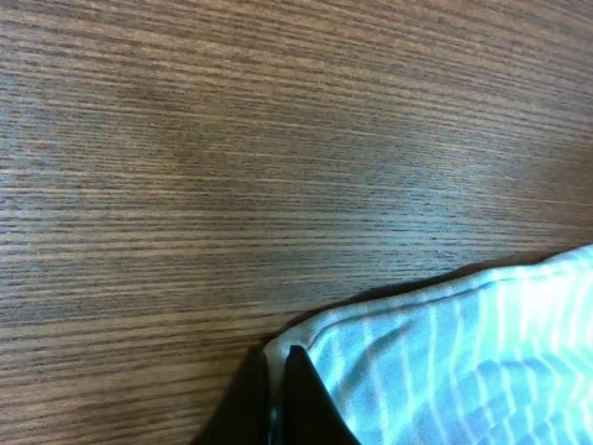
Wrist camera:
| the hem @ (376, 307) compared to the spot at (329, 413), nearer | the spot at (329, 413) |
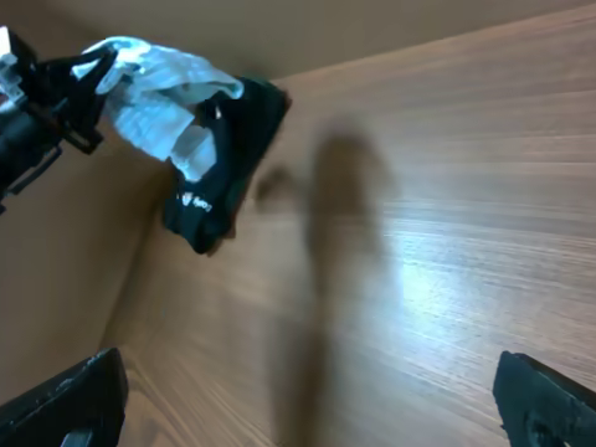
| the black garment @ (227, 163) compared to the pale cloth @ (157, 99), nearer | the pale cloth |
